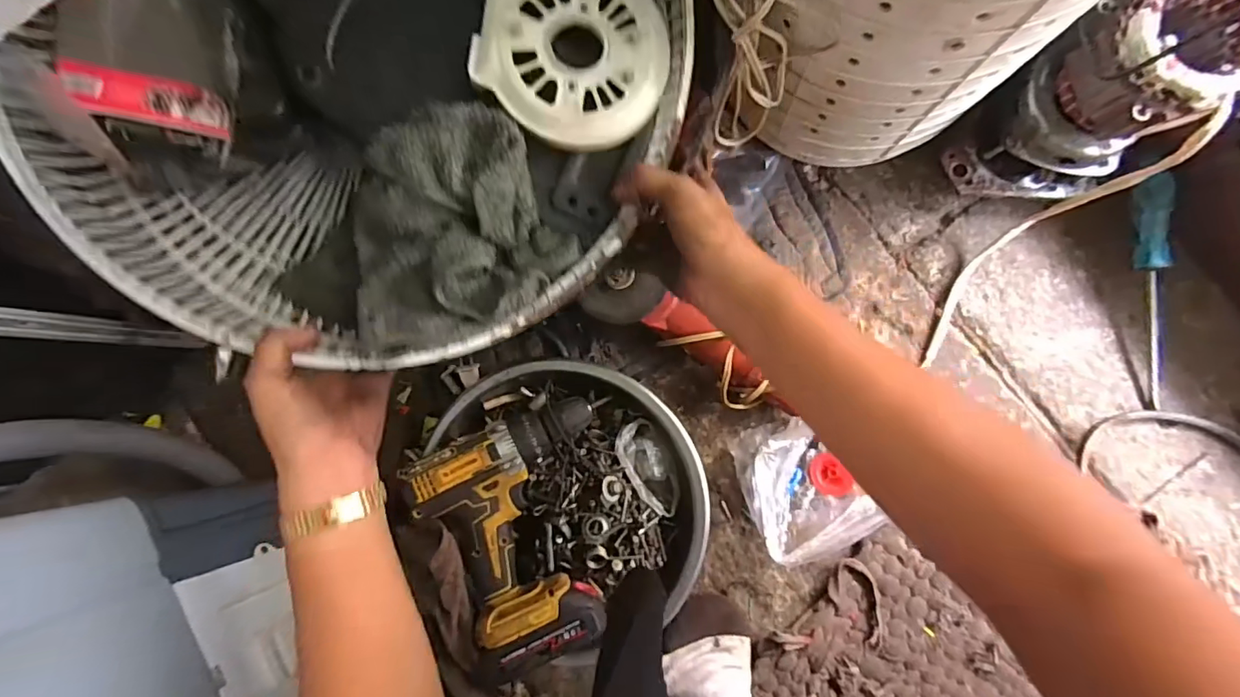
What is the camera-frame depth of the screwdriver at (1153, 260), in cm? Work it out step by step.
Edges: (1152, 175), (1152, 409)
Physical size across the line of sight ≈ 22.8 cm
Size in the image = 409 - 175 = 234 px
Focal length ≈ 520 px
Depth = focal length * physical size / size in the image = 520 * 22.8 / 234 = 50.7 cm
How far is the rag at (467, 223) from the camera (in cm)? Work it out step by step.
Edges: (452, 102), (452, 339)
Physical size across the line of sight ≈ 15.1 cm
Size in the image = 339 - 102 = 237 px
Depth = focal length * physical size / size in the image = 520 * 15.1 / 237 = 33.1 cm
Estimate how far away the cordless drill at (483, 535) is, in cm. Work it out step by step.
Edges: (487, 426), (574, 651)
Physical size across the line of sight ≈ 23.4 cm
Size in the image = sqrt((574 - 487)^2 + (651 - 426)^2) = 241 px
Depth = focal length * physical size / size in the image = 520 * 23.4 / 241 = 50.5 cm
